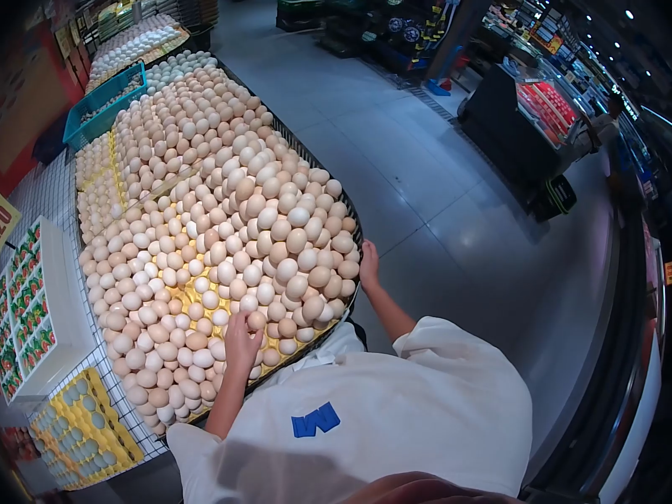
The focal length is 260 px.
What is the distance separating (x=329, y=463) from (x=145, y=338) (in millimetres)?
507

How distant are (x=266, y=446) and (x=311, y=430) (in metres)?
0.05

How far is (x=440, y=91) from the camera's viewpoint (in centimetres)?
243.4

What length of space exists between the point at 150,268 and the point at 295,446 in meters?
0.60

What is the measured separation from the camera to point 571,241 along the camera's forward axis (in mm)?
1664

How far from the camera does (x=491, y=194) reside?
200.4 centimetres

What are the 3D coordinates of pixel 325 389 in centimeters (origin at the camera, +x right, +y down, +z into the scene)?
(-1.4, 17.7, 30.1)

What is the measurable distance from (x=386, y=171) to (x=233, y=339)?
66.18 inches

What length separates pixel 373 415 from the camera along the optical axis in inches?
8.34

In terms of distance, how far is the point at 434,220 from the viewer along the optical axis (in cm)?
180.6

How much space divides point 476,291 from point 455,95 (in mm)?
2398

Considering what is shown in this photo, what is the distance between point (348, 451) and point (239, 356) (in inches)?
12.79

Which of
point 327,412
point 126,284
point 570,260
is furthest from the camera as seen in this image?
point 570,260

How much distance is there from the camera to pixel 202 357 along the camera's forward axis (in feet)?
1.60

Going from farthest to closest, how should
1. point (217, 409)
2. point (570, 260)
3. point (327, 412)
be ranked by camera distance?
1. point (570, 260)
2. point (217, 409)
3. point (327, 412)

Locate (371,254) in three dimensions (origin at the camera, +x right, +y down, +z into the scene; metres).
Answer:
(0.083, 0.005, 0.606)

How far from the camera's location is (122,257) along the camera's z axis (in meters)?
0.49

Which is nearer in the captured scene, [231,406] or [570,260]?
[231,406]

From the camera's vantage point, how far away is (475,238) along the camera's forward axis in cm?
195.2

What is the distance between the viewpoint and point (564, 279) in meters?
1.62

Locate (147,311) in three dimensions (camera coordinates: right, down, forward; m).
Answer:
(-0.438, 0.136, 0.468)
